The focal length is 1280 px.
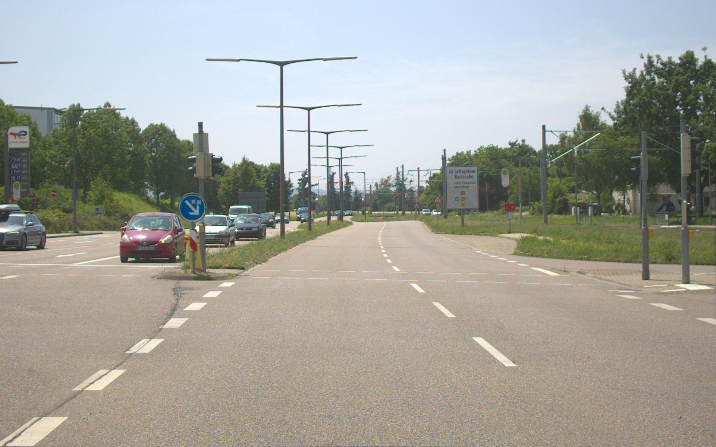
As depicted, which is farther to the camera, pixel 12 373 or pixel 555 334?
pixel 555 334

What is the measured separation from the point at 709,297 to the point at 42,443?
1738 centimetres

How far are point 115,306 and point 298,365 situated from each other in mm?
8422

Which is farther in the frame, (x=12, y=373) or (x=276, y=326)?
(x=276, y=326)

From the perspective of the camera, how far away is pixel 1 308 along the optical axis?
19435 millimetres

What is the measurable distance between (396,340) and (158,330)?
3.23 m

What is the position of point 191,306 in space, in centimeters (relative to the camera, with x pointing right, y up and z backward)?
(-262, -138, -2042)

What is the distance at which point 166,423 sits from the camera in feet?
30.1

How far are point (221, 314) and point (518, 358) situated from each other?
262 inches

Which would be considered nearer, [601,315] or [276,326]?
[276,326]

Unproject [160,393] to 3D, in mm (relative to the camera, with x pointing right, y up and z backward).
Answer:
(-1623, -1449, -10632)

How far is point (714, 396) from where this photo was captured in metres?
10.7

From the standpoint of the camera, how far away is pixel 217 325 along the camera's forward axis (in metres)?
17.1

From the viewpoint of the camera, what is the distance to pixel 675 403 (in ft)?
34.0

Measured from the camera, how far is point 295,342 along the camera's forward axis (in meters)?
15.0

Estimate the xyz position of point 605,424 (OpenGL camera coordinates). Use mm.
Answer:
(1824, -1488, -9312)

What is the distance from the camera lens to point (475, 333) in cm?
1639

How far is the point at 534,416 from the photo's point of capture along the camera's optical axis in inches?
379

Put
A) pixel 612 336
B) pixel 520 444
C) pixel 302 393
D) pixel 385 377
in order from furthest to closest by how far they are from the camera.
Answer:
pixel 612 336, pixel 385 377, pixel 302 393, pixel 520 444

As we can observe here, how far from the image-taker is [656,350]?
14.5m

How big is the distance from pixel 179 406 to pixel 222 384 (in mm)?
1329

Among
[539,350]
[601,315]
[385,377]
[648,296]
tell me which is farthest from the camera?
[648,296]

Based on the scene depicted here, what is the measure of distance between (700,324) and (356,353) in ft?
20.4
